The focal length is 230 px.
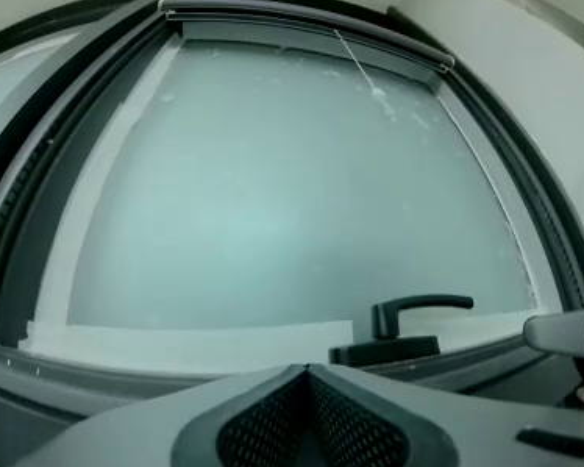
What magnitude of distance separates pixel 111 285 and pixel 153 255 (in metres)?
0.06

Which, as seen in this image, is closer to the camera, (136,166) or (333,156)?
(136,166)

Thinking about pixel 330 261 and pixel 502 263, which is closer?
pixel 330 261

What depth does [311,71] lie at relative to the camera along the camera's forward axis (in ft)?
1.64

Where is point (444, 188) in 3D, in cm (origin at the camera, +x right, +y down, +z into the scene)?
(27.3, -8.6, 37.8)

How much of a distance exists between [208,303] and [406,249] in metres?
0.26

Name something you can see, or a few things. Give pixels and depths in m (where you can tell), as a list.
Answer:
- dark screen rail (305, 24)
- handle (388, 319): 0.206 m

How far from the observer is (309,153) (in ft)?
1.15

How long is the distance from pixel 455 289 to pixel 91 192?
50.2cm

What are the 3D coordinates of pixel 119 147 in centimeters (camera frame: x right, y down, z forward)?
(-25.2, -13.0, 29.8)

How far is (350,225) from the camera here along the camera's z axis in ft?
0.98

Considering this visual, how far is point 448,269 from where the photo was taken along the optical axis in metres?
0.29

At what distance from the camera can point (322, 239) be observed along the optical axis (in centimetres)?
28.2

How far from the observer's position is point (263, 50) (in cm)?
52.2

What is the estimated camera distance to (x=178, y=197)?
0.28 meters

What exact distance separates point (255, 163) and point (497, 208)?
481 mm

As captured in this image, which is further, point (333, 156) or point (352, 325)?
point (333, 156)

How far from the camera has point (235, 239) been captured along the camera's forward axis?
264 millimetres
